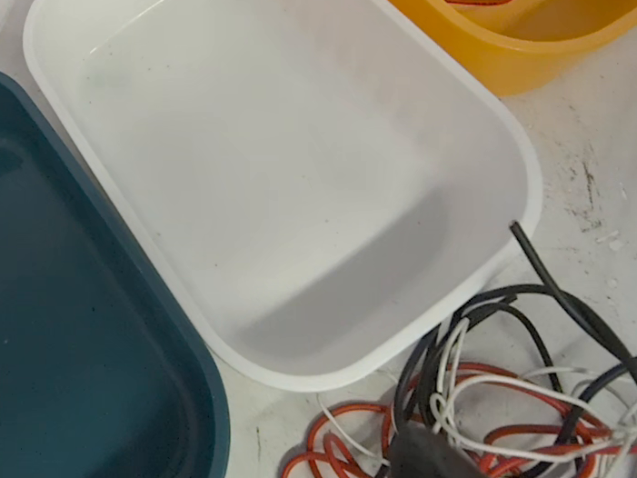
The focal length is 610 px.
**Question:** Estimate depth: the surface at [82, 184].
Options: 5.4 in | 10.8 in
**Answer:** 10.8 in

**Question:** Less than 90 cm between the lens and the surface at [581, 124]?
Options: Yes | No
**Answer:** Yes

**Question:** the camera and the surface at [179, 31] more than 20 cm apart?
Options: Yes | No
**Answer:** Yes

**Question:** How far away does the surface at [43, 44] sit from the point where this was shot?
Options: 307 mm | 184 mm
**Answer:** 307 mm

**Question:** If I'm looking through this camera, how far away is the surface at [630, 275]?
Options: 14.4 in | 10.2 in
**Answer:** 14.4 in

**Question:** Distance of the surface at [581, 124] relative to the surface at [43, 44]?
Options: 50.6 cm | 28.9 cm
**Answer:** 28.9 cm

